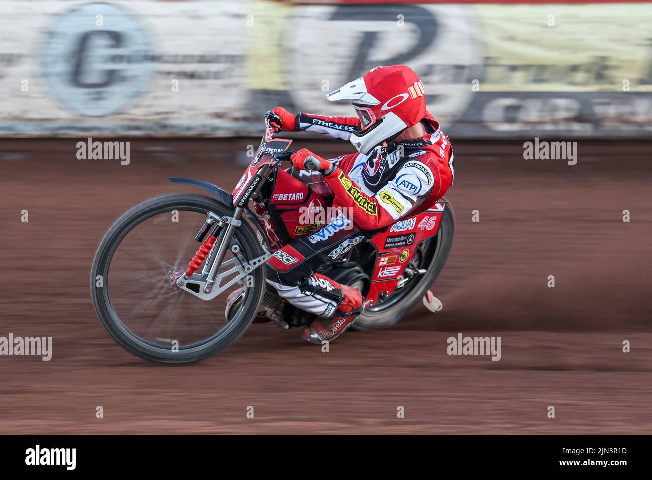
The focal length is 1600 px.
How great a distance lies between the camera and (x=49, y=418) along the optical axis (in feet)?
27.2

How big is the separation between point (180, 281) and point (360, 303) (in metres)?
1.42

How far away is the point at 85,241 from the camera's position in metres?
14.1

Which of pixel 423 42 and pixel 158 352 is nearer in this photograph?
pixel 158 352

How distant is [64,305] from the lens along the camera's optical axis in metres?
11.5

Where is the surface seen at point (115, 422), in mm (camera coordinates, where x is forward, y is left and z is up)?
(8258, 1087, -940)

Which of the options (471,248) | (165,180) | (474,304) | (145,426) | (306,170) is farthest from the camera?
(165,180)

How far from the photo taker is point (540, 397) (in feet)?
30.3

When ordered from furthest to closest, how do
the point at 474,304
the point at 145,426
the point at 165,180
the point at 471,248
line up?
the point at 165,180, the point at 471,248, the point at 474,304, the point at 145,426

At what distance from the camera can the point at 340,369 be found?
9.78 meters

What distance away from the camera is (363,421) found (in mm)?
8516

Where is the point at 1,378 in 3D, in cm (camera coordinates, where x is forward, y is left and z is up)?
(916, 186, -79)

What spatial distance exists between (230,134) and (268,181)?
28.5 ft

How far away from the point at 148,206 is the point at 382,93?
156cm

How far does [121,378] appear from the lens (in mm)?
9133

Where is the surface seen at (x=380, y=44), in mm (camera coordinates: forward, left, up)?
(18156, -618, 2214)

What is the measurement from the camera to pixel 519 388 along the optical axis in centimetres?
947

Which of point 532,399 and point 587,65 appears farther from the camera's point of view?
point 587,65

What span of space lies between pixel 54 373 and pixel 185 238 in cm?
110

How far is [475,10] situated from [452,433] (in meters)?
11.0

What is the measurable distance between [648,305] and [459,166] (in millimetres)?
6004

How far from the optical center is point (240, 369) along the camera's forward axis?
9570 mm

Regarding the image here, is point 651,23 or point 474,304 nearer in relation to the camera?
point 474,304
